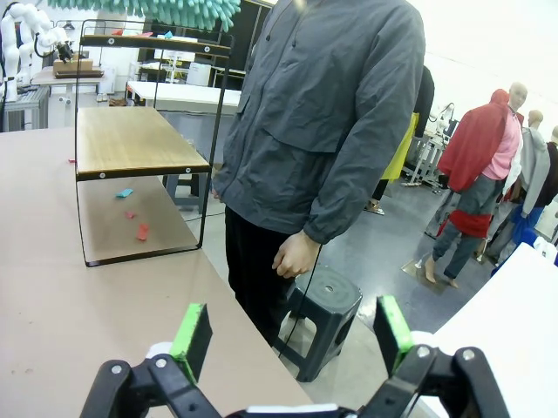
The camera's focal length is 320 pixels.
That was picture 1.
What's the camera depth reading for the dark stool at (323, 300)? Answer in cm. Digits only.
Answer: 118.8
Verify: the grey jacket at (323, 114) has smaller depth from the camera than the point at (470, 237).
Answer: Yes.
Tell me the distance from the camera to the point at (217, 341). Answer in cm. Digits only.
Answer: 39.1
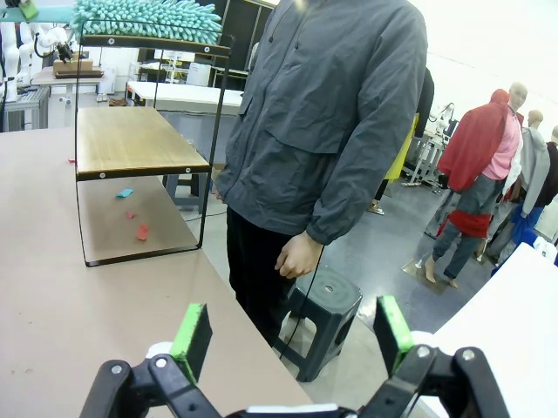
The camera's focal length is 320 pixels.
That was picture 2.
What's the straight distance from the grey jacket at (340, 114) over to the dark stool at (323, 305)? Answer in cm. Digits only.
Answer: 80.1
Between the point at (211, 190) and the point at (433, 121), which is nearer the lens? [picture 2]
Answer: point at (211, 190)
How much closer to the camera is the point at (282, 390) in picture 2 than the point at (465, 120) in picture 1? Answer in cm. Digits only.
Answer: 154.3
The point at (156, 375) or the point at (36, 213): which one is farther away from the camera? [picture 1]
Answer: point at (36, 213)
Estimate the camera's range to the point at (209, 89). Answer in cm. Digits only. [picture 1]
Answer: 226.6
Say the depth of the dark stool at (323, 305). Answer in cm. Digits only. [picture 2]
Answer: 116.9
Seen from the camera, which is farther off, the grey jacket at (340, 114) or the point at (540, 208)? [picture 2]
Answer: point at (540, 208)
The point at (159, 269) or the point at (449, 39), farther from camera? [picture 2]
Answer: point at (449, 39)
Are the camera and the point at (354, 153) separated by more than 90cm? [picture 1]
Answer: No.
